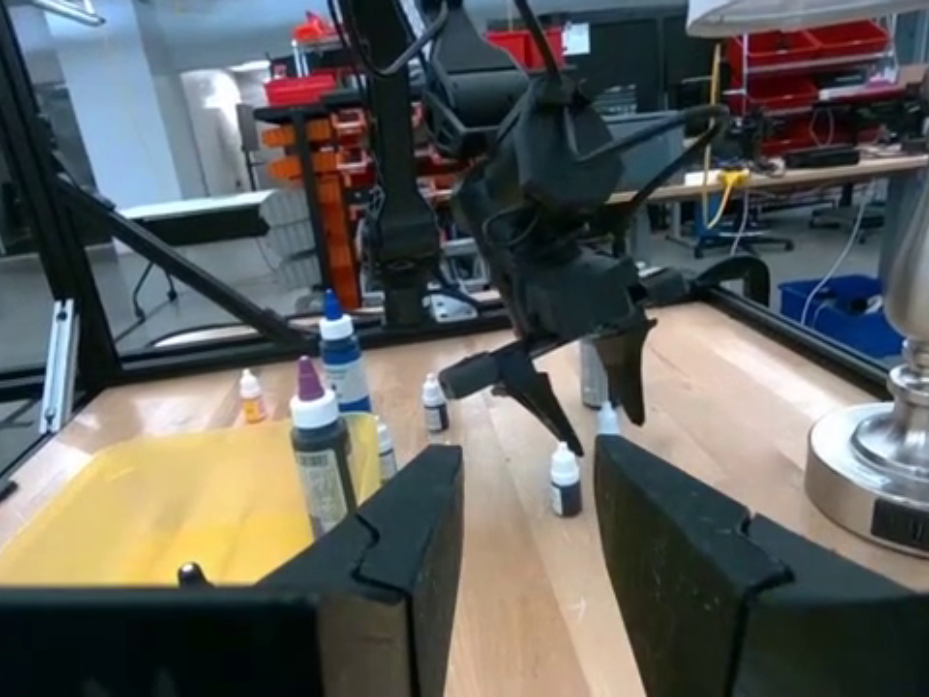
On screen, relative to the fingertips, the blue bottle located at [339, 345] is higher.
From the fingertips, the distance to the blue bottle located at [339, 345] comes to 449 millimetres.
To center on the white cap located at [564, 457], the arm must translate right.
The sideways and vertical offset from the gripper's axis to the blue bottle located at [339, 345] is 125 millimetres left and 129 millimetres down.
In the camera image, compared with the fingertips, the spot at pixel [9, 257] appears higher.
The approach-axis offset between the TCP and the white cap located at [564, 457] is 245 millimetres.
